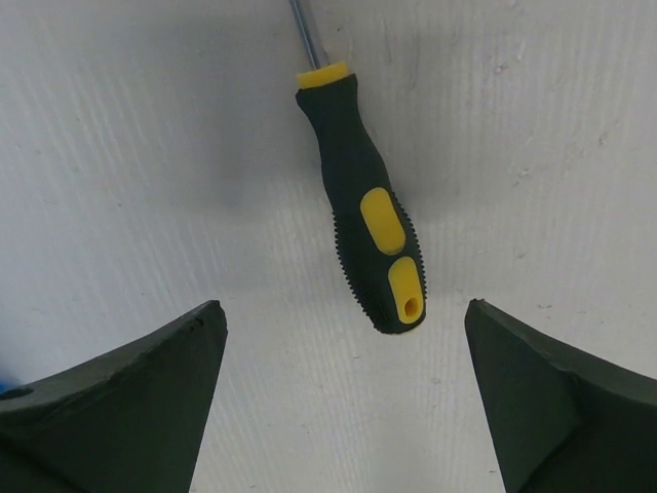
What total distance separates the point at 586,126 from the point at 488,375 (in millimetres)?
96

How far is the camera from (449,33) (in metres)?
0.139

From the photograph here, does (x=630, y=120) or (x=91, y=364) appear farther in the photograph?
(x=630, y=120)

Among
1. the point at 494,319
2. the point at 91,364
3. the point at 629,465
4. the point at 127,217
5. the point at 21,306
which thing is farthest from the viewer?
the point at 21,306

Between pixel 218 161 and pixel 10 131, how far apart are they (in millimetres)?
72

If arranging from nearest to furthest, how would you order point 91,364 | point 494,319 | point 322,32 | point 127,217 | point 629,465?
1. point 629,465
2. point 91,364
3. point 494,319
4. point 322,32
5. point 127,217

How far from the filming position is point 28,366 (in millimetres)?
216

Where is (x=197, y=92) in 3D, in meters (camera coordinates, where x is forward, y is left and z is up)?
(0.152, 0.044, 0.052)

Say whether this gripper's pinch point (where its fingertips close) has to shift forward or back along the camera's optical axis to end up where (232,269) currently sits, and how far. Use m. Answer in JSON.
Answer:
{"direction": "forward", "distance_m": 0.038}

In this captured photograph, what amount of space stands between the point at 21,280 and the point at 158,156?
0.288 ft

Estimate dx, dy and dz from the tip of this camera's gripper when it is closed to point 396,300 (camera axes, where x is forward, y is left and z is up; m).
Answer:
(0.007, -0.018, 0.000)

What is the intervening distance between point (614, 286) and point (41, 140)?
0.767 feet

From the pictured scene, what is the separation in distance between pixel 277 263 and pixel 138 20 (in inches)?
3.83

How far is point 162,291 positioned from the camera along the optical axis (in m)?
0.193

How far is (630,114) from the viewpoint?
0.490ft

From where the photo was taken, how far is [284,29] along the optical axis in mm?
141

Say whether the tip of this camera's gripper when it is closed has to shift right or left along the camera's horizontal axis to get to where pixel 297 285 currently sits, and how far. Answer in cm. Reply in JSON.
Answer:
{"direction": "left", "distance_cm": 1.9}

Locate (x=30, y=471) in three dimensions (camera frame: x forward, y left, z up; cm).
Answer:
(6.1, 4.0, -3.1)

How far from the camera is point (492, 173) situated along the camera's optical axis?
162 millimetres

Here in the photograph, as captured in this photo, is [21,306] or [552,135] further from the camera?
[21,306]

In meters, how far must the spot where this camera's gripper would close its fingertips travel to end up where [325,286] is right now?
0.042

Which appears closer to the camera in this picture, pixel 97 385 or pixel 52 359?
pixel 97 385

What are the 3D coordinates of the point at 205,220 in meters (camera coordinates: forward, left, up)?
(0.176, 0.048, 0.010)

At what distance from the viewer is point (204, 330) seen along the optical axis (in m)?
0.126

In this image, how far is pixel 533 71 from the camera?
0.144 m

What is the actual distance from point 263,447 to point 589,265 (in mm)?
189

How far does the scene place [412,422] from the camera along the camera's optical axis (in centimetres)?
23.2
